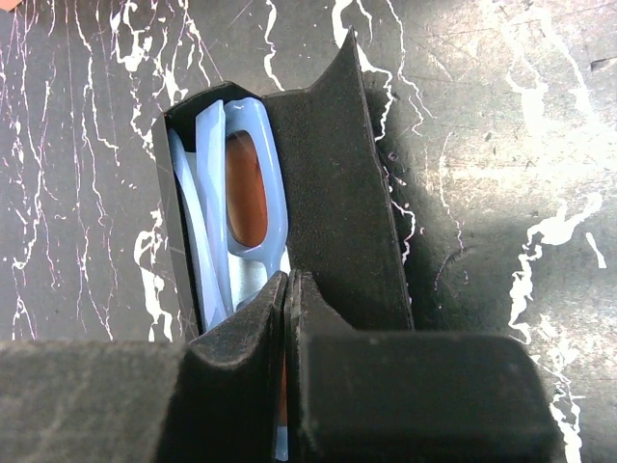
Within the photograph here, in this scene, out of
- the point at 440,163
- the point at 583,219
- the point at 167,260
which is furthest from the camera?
the point at 167,260

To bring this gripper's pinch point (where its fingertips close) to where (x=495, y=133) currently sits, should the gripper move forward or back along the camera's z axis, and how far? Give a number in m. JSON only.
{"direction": "back", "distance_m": 0.021}

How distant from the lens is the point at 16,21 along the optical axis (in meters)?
0.276

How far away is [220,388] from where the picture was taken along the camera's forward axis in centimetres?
4.8

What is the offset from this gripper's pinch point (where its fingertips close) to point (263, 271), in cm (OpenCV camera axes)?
(-1.1, -0.1, 1.1)

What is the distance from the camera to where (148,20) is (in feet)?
0.685

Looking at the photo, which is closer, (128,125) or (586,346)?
(586,346)

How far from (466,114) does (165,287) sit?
16.9 centimetres

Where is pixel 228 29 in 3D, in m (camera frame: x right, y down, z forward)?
(-0.039, -0.099, 0.182)

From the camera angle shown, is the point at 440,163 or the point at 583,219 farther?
the point at 440,163

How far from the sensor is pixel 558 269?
120 mm

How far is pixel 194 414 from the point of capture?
42 millimetres

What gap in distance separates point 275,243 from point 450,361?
125 millimetres

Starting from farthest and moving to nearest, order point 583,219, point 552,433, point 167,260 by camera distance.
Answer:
1. point 167,260
2. point 583,219
3. point 552,433

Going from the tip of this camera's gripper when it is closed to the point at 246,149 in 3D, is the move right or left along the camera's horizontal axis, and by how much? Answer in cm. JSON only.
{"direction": "left", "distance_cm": 1.8}

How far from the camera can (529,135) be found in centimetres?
12.3

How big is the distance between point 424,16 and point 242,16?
0.087 meters

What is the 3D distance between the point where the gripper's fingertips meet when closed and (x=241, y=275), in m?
0.025

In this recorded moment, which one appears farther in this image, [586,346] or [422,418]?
[586,346]

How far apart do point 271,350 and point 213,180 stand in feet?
0.270

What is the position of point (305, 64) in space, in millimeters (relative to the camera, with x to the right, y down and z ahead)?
(-2, -73, 162)

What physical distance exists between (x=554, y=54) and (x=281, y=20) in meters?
0.109

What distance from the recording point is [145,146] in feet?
0.695

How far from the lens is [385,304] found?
139 mm

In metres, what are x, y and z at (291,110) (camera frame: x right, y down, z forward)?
(-0.007, -0.052, 0.159)

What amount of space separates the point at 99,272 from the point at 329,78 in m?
0.183

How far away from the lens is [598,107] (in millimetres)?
114
